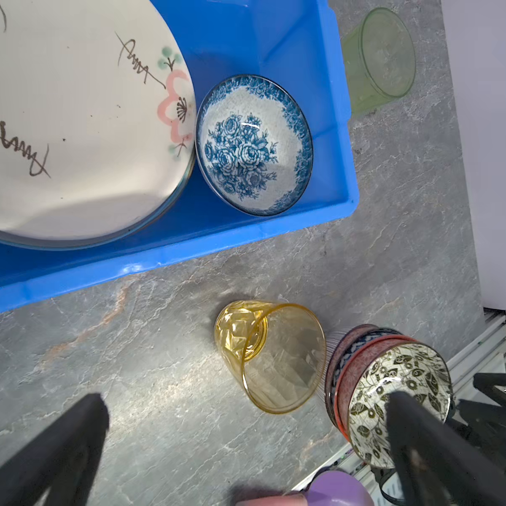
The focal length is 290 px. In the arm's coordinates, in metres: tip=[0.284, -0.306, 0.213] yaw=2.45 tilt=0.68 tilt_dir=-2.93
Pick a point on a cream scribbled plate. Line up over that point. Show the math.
Cream scribbled plate: at (22, 109)
Spot straight below the gripper: (144, 316)
Gap right in the image ≈ -0.090 m
Gap up in the image ≈ 0.148 m
Image right, in the arm's axes = (cos(yaw), sin(yaw)) = (cos(2.45), sin(2.45)) = (-0.770, 0.638)
Image up, in the arm's axes = (-sin(yaw), cos(yaw)) = (-0.638, -0.770)
Move = gap right * image right + gap up * image up = -0.090 * (-0.770, 0.638) + 0.148 * (-0.638, -0.770) = (-0.025, -0.171) m
Goal = tip + move = (0.284, -0.306) + (-0.025, -0.171) = (0.259, -0.477) m
Length of the move = sqrt((-0.025)^2 + (-0.171)^2) = 0.173 m
Lined up before moving (within 0.02 m)? 0.173 >= 0.02, so no
